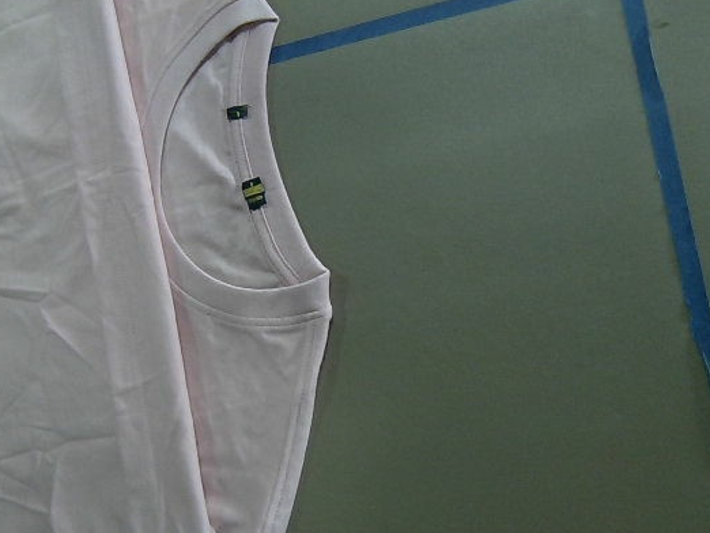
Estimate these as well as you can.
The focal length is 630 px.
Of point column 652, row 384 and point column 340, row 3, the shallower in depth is point column 652, row 384.
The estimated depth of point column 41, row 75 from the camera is 15.7in.
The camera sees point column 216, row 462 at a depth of 13.4in.
